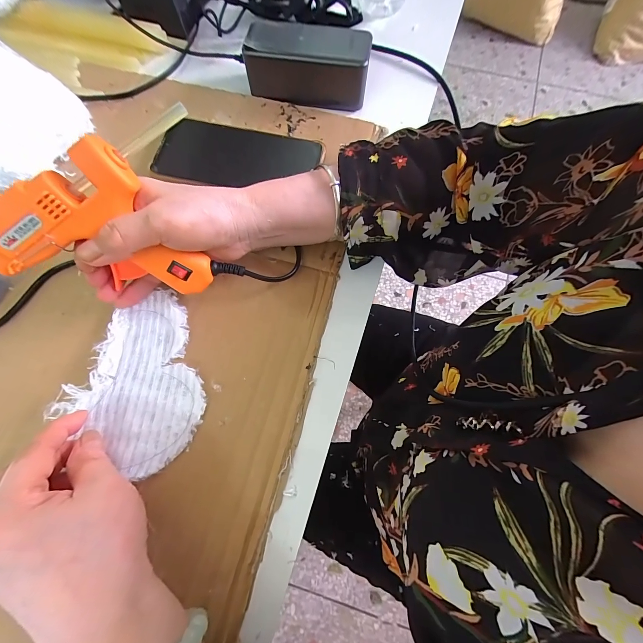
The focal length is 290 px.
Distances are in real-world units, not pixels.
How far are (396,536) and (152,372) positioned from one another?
24.1 centimetres

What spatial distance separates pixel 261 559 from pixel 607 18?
2.668 m

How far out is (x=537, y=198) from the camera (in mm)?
193

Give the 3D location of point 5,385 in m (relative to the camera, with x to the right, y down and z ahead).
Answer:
(-0.261, 0.052, 0.238)

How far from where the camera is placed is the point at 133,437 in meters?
0.218

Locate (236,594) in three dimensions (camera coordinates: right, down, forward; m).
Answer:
(-0.057, 0.182, 0.192)

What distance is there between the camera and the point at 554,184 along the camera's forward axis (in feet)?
0.606

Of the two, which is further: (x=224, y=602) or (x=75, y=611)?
(x=224, y=602)

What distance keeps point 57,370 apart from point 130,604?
19.2cm

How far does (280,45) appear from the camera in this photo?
0.290 meters

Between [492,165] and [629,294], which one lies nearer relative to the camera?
[629,294]

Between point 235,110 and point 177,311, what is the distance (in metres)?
0.246

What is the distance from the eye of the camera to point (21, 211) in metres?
0.176

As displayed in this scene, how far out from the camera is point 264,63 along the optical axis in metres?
0.305

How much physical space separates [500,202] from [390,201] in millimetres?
80

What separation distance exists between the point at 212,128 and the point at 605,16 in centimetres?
244.3

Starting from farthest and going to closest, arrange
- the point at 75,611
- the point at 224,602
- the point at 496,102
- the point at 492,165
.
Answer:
1. the point at 496,102
2. the point at 492,165
3. the point at 224,602
4. the point at 75,611

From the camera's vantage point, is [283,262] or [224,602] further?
[283,262]

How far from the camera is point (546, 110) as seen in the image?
57.82 inches

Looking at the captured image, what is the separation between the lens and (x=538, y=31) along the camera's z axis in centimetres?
153.2

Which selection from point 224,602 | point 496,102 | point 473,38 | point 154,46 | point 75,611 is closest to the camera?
point 75,611

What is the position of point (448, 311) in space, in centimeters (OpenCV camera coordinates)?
(23.7, -1.9, 53.7)

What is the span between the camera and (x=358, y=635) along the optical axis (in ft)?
2.664
